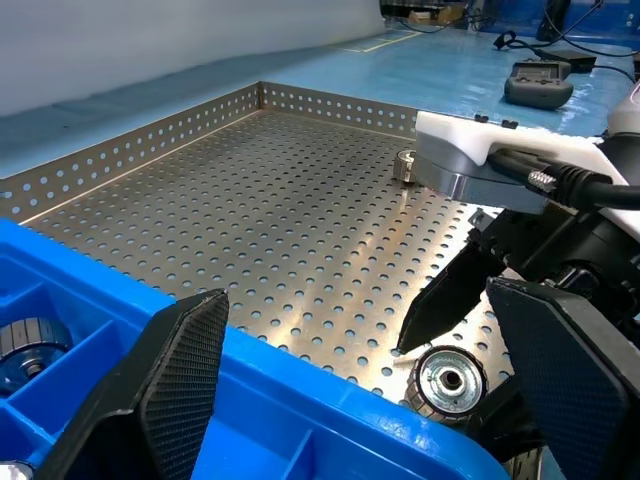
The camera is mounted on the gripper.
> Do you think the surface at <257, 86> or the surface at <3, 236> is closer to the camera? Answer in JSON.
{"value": "surface at <3, 236>"}
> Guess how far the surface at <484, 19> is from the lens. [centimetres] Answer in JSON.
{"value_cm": 113.3}
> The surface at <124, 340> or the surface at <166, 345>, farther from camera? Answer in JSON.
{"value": "surface at <124, 340>"}
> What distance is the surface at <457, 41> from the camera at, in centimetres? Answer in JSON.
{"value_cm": 103.0}
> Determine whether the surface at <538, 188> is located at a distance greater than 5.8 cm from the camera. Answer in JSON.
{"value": true}
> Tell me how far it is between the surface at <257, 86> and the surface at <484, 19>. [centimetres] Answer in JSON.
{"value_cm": 91.9}
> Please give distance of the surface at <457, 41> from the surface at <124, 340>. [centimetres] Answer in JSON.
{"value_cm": 111.9}
